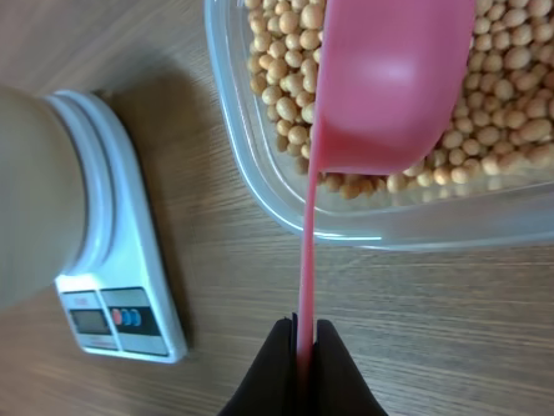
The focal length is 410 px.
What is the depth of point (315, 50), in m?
0.134
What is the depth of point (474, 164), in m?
0.125
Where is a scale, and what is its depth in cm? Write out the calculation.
Location: (116, 301)
Opposite edges: (61, 91), (132, 358)
Apparent size = sqrt((132 - 61)^2 + (358 - 91)^2) = 276 px
Real size: about 21.1 cm
Depth = focal length * real size / apparent size = 410 * 21.1 / 276 = 31.3 cm
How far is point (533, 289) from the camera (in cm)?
15.8
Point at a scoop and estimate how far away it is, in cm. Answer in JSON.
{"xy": [399, 8], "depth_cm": 9.6}
